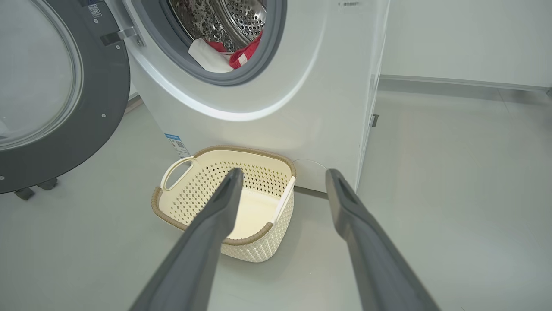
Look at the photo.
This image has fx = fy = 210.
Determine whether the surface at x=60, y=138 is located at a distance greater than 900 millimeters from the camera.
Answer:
No.
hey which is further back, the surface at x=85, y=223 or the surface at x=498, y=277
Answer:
The surface at x=85, y=223.
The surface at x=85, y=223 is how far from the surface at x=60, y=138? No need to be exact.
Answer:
341 millimeters.
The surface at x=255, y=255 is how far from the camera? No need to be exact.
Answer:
407 millimeters.
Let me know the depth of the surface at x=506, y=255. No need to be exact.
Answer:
377 millimeters.
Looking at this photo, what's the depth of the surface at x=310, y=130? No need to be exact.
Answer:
416 millimeters.
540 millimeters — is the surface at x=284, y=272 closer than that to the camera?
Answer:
Yes.
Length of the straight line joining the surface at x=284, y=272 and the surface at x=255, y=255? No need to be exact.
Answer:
71 millimeters.
